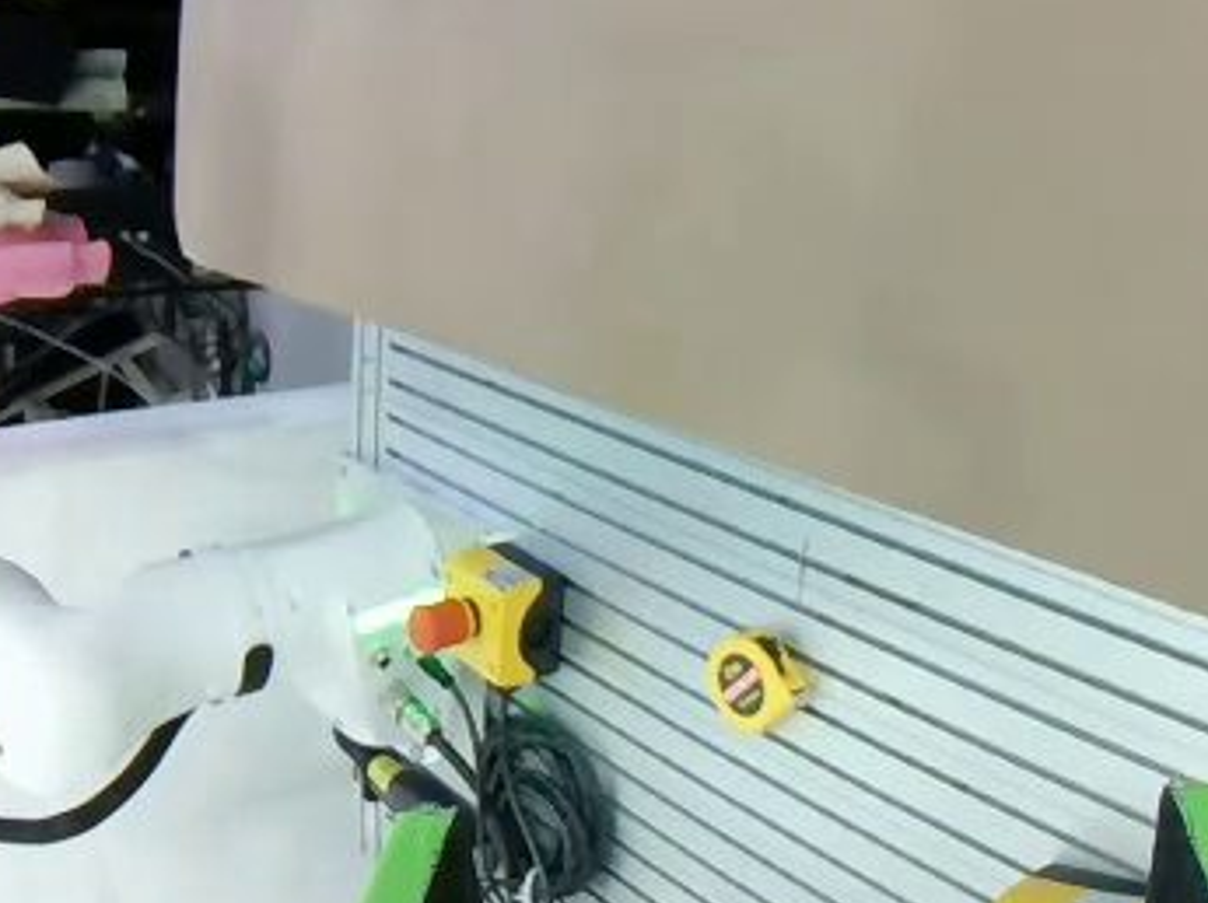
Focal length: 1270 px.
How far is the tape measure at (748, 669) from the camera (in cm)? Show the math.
Physical span ≈ 5.7 cm
Endpoints: (728, 639), (780, 718)
Span in the image = √((780 − 728)² + (718 − 639)²) = 95 px
Depth = focal length × physical span / span in the image = 1270 × 5.7 / 95 = 76.2 cm
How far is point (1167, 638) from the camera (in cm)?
58.4
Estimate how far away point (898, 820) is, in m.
0.714
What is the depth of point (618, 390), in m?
0.610
